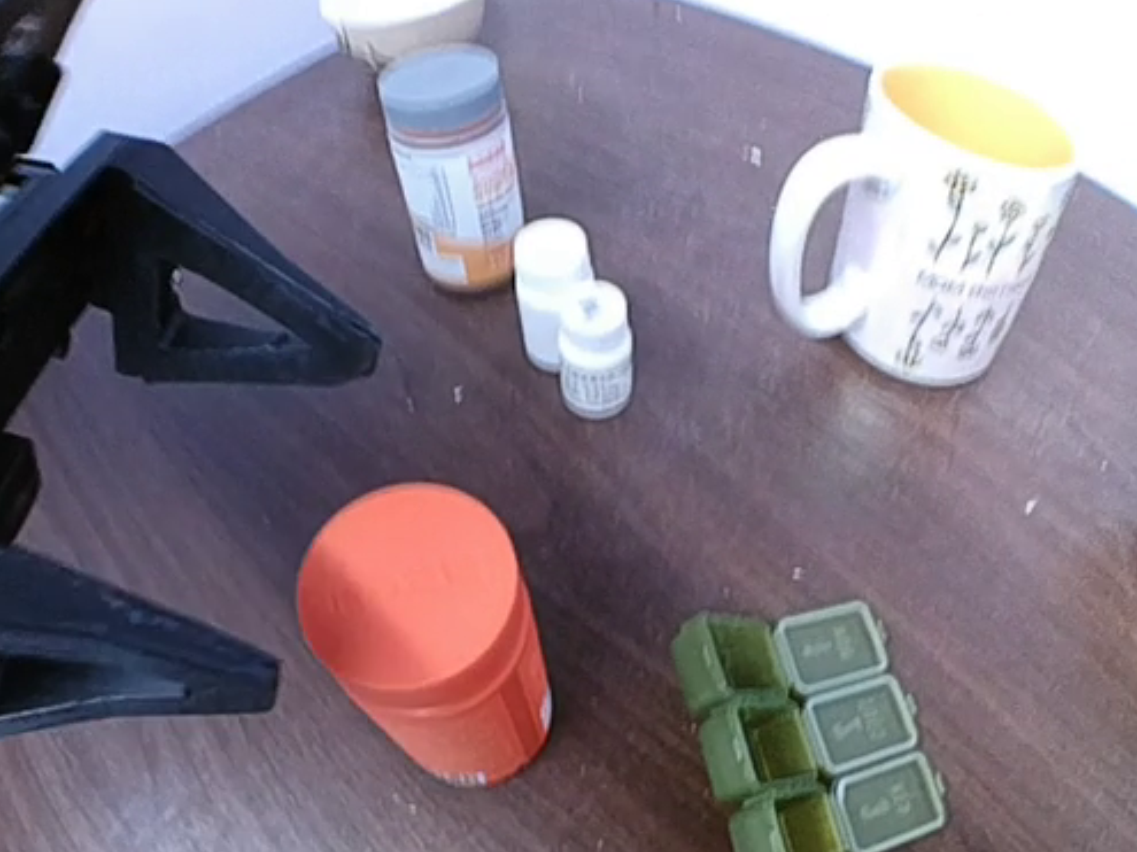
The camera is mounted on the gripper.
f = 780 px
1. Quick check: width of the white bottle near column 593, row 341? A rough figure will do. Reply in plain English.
Probably around 0.03 m.
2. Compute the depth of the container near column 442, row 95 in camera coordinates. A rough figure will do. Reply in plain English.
Roughly 0.28 m.
